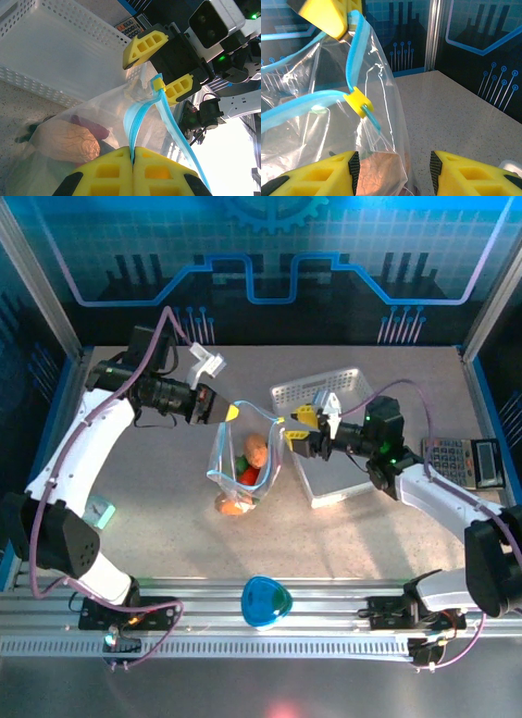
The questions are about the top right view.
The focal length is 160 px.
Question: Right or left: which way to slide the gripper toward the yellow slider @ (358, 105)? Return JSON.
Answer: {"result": "left"}

